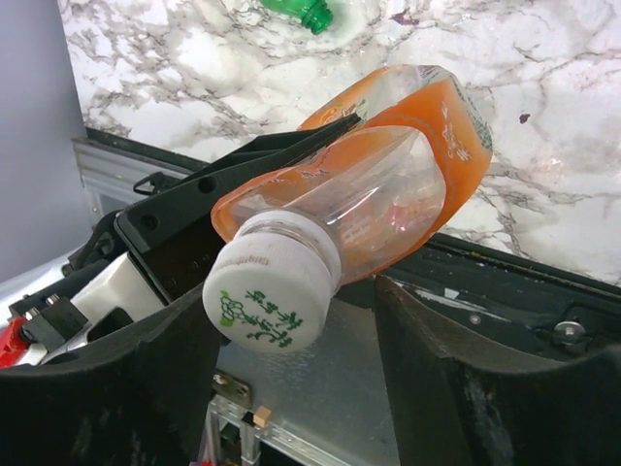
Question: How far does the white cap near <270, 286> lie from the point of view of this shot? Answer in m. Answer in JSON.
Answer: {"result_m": 0.083}

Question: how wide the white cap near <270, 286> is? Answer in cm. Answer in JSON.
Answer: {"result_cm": 2.8}

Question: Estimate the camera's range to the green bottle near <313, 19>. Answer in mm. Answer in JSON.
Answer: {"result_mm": 367}

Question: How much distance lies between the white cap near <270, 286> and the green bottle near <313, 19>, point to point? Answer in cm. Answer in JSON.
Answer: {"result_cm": 36.0}

